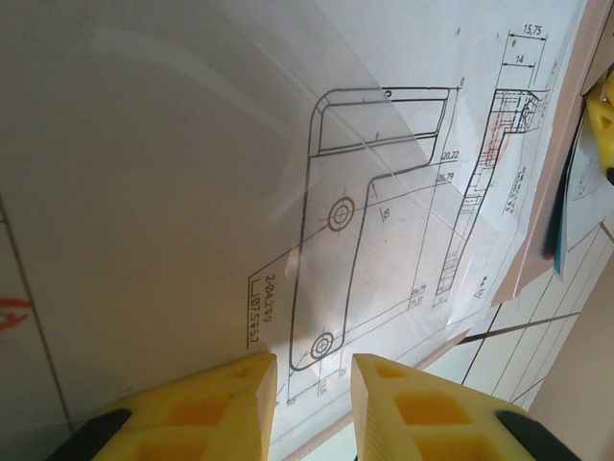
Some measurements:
Range to the line drawing at [364, 192]? I need it in mm. Answer: 94
Please tell me the depth of the surface at [41, 98] as seen from the camera. I need it in mm. Answer: 45
Q: distance between the line drawing at [364, 192] and the surface at [455, 202]? I need it in mm. Answer: 48
Compared with the surface at [332, 210], is the surface at [455, 202] closer to the camera? (yes/no) Answer: No.
Between the surface at [253, 338] and the surface at [583, 296], which is further from where the shot was taken? Answer: surface at [583, 296]
